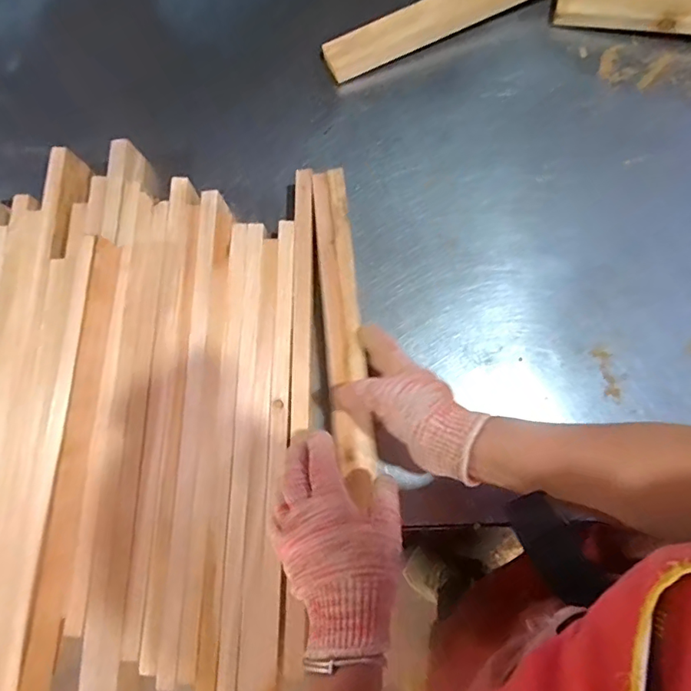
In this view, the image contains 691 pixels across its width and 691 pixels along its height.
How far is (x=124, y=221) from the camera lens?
0.578 meters

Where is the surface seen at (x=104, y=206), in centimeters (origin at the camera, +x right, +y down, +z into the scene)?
(-28.1, -16.2, 58.5)

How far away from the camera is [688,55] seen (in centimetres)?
67.0

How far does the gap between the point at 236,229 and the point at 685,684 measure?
52.8 centimetres

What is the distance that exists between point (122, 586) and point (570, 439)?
448mm

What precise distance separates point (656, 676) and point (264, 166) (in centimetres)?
62.3

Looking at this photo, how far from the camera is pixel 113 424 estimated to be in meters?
0.523

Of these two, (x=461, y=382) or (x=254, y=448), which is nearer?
(x=254, y=448)

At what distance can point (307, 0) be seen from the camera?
0.709 m

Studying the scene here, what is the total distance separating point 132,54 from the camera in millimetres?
676

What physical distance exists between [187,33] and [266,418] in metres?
0.546

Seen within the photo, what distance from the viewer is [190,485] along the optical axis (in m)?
0.522

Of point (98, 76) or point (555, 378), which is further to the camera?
point (98, 76)

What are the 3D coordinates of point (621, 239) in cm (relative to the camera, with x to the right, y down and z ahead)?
(33.5, -12.8, 61.1)

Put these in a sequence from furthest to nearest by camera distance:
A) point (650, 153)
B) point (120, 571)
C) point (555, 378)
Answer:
point (650, 153)
point (555, 378)
point (120, 571)

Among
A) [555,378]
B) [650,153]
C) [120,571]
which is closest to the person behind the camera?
[120,571]

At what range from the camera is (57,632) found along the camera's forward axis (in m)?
0.493

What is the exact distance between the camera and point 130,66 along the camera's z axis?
2.212 feet

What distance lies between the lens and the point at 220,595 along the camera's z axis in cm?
50.4

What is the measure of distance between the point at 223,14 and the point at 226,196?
28.0 centimetres

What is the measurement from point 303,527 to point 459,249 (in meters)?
0.390

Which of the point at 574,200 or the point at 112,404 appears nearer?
the point at 112,404

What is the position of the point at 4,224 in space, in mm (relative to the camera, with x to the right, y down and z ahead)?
(-405, -143, 597)
